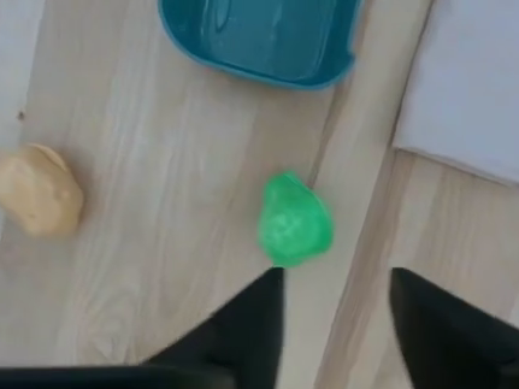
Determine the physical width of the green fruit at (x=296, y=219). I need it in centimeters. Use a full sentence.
From the image, the width of the green fruit at (x=296, y=219) is estimated at 4.5 centimeters.
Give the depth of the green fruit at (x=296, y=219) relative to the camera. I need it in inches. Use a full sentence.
The green fruit at (x=296, y=219) lies at roughly 9.3 inches from the camera.
